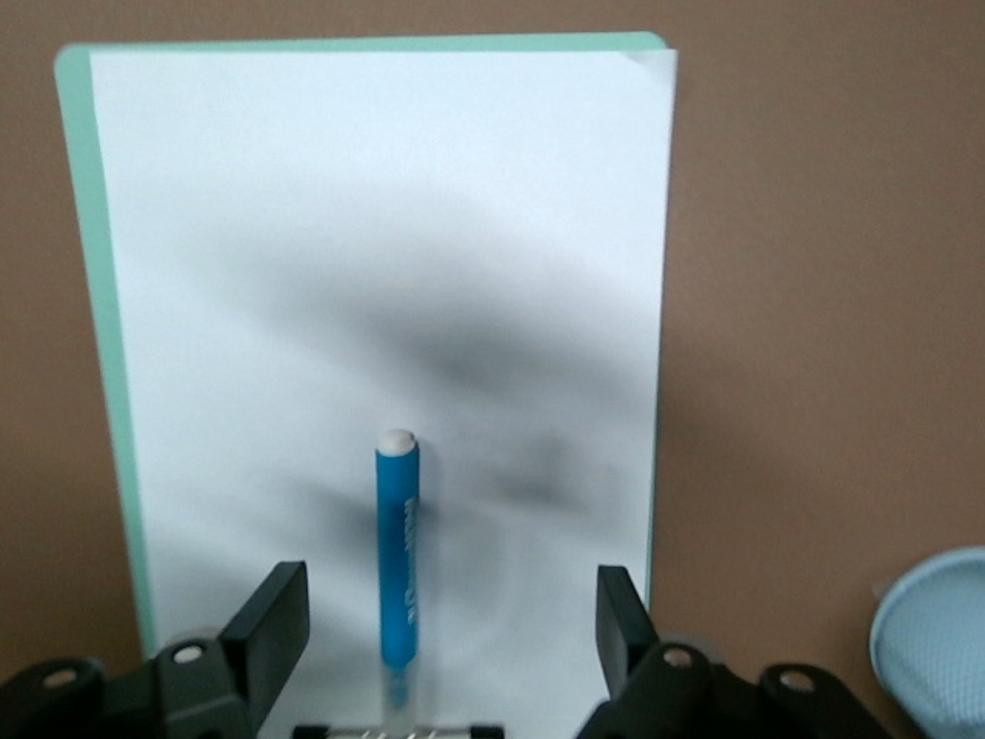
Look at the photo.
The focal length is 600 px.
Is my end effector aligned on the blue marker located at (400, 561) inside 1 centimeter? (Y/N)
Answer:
N
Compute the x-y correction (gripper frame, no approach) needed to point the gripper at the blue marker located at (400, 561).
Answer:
2.6 centimeters to the left, 2.4 centimeters down
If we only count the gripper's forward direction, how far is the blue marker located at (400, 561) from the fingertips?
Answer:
Approx. 7.0 centimeters
